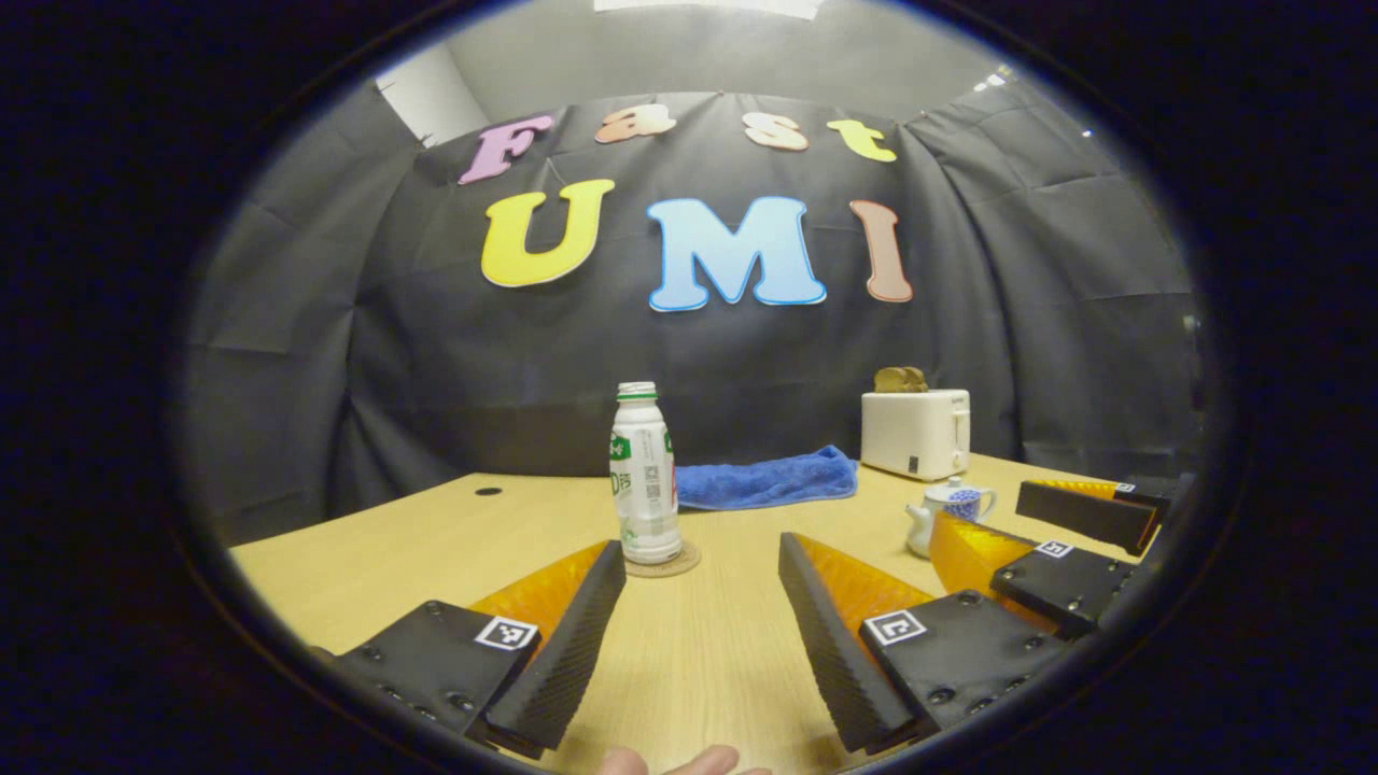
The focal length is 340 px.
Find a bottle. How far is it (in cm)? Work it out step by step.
Position in the image: (644, 473)
Edges: (611, 478), (674, 470)
Apparent size = sqrt((674 - 611)**2 + (478 - 470)**2) = 64 px
True size ~ 6.4 cm
Depth = focal length * true size / apparent size = 340 * 6.4 / 64 = 34.0 cm
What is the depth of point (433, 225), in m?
0.72
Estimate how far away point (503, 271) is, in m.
0.72
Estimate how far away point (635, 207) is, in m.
0.72
